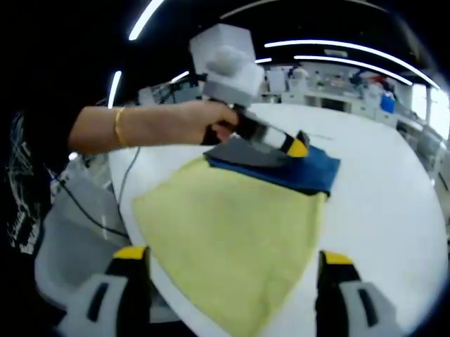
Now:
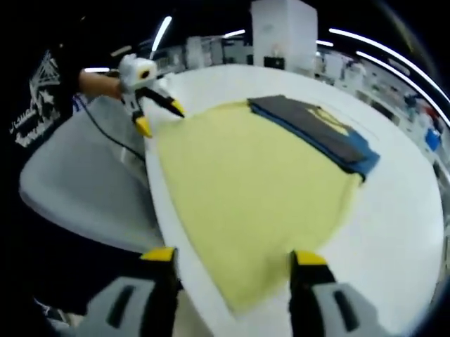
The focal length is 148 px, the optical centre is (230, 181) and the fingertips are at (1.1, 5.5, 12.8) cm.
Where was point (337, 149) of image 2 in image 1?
[295, 178]
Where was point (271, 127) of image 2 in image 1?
[230, 176]
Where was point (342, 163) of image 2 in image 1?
[303, 188]
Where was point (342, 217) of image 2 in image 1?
[315, 238]
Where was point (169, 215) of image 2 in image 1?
[163, 281]
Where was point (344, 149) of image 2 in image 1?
[302, 173]
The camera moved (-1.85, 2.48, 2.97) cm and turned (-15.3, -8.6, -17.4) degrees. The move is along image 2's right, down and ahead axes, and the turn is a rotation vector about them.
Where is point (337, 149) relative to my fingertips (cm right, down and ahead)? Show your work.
In image 1: (295, 178)
Lens distortion: too large to triangulate
Depth by eye ≈ 21.4 cm
Right of the camera ≈ 19.3 cm
Down from the camera ≈ -5.7 cm
From the fingertips = (right, down, depth) − fingertips = (19.3, -5.7, 21.4) − (1.1, 5.5, 12.8) = (18.2, -11.2, 8.6) cm
Would closing now pinch that exact spot? no
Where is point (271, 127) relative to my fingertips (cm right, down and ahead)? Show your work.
In image 1: (230, 176)
Lens distortion: too large to triangulate
Depth by eye ≈ 27.2 cm
Right of the camera ≈ 8.0 cm
Down from the camera ≈ -10.7 cm
From the fingertips = (right, down, depth) − fingertips = (8.0, -10.7, 27.2) − (1.1, 5.5, 12.8) = (6.9, -16.2, 14.4) cm
Would closing now pinch that exact spot? no
